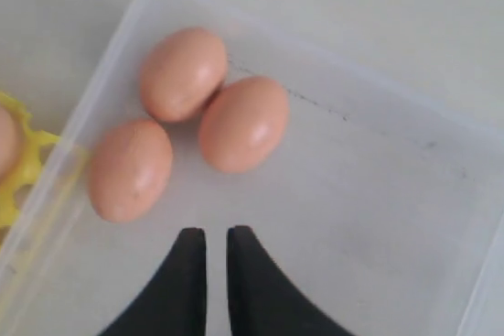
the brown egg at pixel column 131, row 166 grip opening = 4.3 cm.
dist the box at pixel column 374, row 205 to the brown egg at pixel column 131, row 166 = 14.5 cm.
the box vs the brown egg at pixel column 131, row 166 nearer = The brown egg.
